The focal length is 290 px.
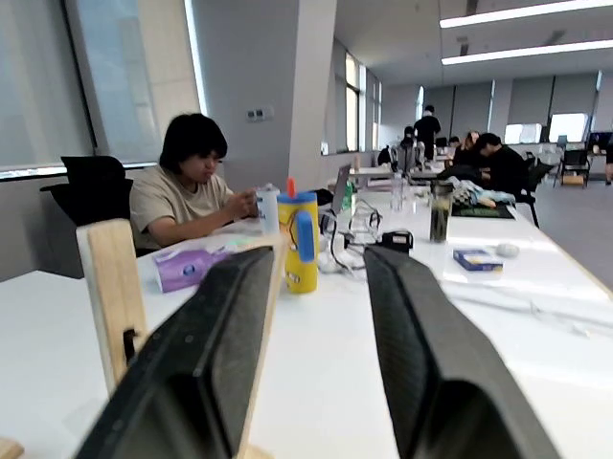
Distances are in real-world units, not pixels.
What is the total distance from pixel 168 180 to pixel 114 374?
1.105 m

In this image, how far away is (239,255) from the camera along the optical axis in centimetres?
8.1

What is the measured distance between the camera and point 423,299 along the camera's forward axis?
0.066 meters

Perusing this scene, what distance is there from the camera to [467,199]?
135.0 centimetres

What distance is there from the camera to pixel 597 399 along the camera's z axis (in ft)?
1.063

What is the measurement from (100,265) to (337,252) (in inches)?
22.19

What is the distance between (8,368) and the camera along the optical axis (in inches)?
16.43

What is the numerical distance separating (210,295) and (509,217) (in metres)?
1.357

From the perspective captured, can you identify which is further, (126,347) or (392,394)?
(126,347)

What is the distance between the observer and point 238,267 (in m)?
0.074

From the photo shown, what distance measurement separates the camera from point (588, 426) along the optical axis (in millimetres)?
294

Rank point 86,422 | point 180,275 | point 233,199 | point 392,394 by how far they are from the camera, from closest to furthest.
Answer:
point 392,394, point 86,422, point 180,275, point 233,199

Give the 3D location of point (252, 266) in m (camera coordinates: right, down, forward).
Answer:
(-0.015, 0.006, 0.075)

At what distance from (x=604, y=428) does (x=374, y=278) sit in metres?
0.392

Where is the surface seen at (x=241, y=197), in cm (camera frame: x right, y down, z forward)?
(-25.9, -17.7, 109.3)

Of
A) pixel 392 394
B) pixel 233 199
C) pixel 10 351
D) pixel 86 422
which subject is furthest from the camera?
pixel 233 199

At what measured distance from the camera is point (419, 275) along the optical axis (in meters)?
0.073

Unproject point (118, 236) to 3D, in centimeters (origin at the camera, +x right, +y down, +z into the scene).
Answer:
(-17.1, -0.7, 25.9)

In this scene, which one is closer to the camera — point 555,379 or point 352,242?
point 555,379

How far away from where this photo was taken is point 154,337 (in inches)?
2.29

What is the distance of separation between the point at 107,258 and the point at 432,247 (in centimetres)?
81.1

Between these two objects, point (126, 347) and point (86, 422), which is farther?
point (86, 422)

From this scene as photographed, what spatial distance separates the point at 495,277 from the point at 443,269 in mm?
106
